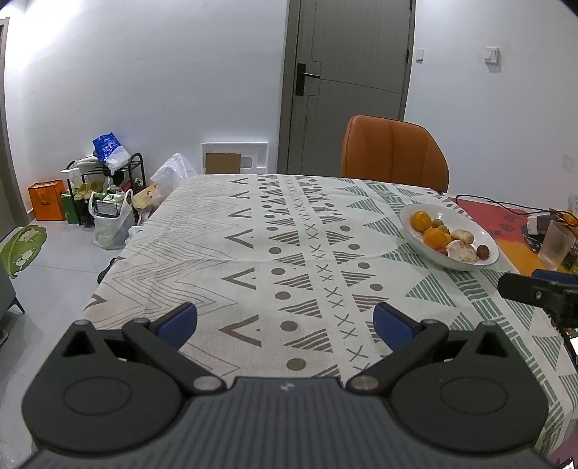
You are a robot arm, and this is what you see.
<question>What's the z-distance of the surface at [120, 201] from the camera?
a. 2.41 m b. 1.45 m</question>
<answer>b. 1.45 m</answer>
<question>In this picture, how far from the camera is the surface at [146, 149]?
a. 9.03 m b. 2.94 m c. 1.67 m d. 5.15 m</question>
<answer>c. 1.67 m</answer>
<question>camera to the surface at [164, 170] distance pls
a. 0.76 m b. 1.56 m</question>
<answer>b. 1.56 m</answer>
<question>Would you say the surface at [243, 341] sits under 0.1 m away from the camera?
a. No b. Yes</question>
<answer>a. No</answer>
<question>I need the actual distance from the surface at [312, 167] to the surface at [415, 106], not the on-screen one.
a. 0.40 m b. 0.87 m</question>
<answer>b. 0.87 m</answer>
<question>Estimate the camera's range to the surface at [277, 255].
a. 0.39 m b. 0.60 m</question>
<answer>a. 0.39 m</answer>
<question>The surface at [243, 341] and the surface at [164, 170]: distance?
a. 0.82 m b. 0.21 m c. 0.41 m d. 1.61 m</question>
<answer>d. 1.61 m</answer>
<question>Give an estimate of the distance between the surface at [146, 149] and the surface at [277, 255].
a. 1.12 m b. 0.71 m c. 1.77 m</question>
<answer>c. 1.77 m</answer>
